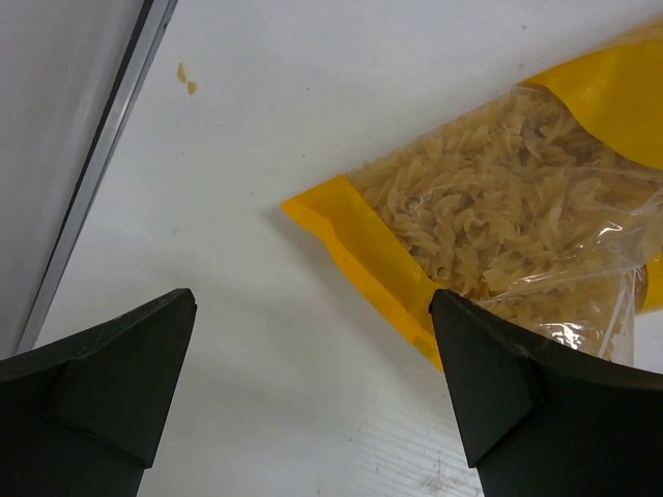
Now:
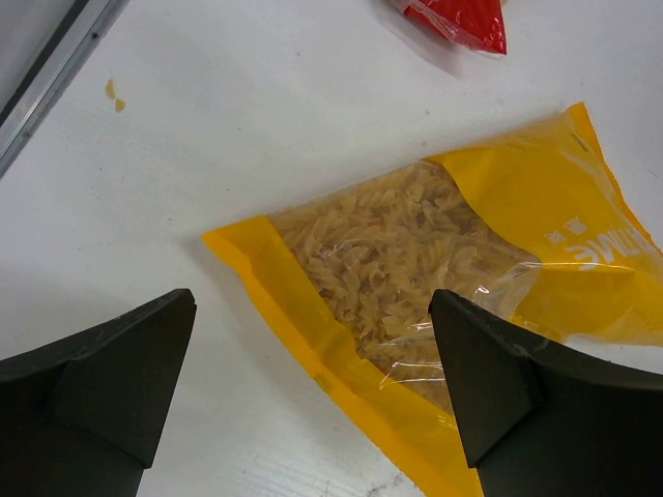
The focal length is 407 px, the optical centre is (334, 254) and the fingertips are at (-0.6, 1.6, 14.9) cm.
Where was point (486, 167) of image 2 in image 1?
[606, 78]
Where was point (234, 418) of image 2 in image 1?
[335, 388]
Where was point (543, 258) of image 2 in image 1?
out of view
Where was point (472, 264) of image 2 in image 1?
[595, 199]
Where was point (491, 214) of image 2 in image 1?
[617, 136]
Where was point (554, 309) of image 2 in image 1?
out of view
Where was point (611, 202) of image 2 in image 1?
out of view
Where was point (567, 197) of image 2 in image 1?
out of view
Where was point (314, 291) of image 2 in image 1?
[403, 250]
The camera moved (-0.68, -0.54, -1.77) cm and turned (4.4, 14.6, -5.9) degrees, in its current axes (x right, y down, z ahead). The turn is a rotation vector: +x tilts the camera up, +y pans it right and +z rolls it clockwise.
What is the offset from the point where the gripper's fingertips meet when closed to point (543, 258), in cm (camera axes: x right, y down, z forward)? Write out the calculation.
Same point in image 1: out of view, so can't triangulate
Estimated depth ≈ 19.7 cm
Right of the camera = (x - centre x) × depth / focal length = (543 - 334) × 19.7 / 407 = 10.1 cm
Down from the camera = (y - centre y) × depth / focal length = (258 - 254) × 19.7 / 407 = 0.2 cm
Offset = (right, down, depth) - fingertips = (10.1, 0.2, 19.7) - (-0.6, 1.6, 14.9) = (10.7, -1.4, 4.8) cm
If I closed now, would that point be between the fingertips? no
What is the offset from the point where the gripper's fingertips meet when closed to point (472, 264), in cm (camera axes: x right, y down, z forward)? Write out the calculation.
Same point in image 1: (595, 199)
Lens distortion: small
Corrected for the turn = (595, 199) rotated by (-4.4, -14.6, 5.9) degrees = (468, 254)
Shift in y = 254 - 264 = -10 px
Pixels from centre = 254 - 254 = 0 px
Depth = (focal length × move down - pixels from centre × move ahead) / shift = (407 × (-0.54) - 0 × (-1.77)) / (-10) = (-219.78 - 0) / (-10) = -219.78 / (-10) = 22.0 cm
Right of the camera = (x - centre x) × depth / focal length = (472 - 334) × 22.0 / 407 = 7.5 cm
Down from the camera = (y - centre y) × depth / focal length = (264 - 254) × 22.0 / 407 = 0.5 cm
Offset = (right, down, depth) - fingertips = (7.5, 0.5, 22.0) - (-0.6, 1.6, 14.9) = (8.1, -1.1, 7.1) cm
If I closed now, would that point be between the fingertips? no
